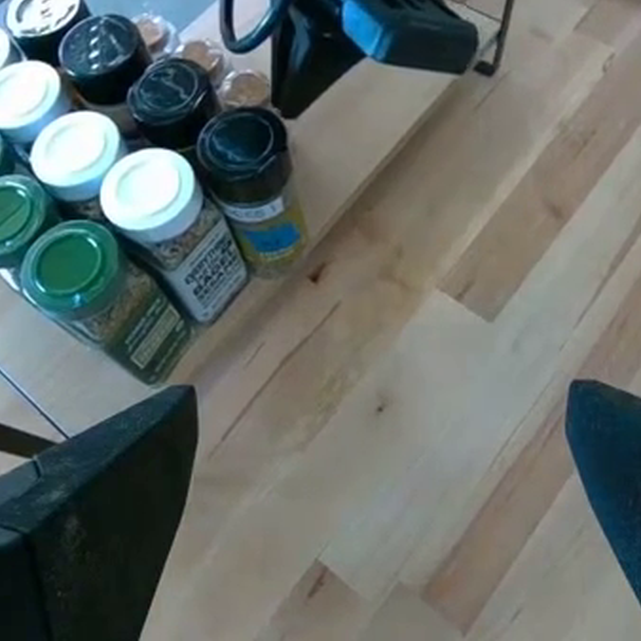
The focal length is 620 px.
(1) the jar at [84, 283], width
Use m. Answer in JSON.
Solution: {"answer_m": 0.040}
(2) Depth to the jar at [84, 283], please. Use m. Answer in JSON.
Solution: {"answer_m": 0.263}
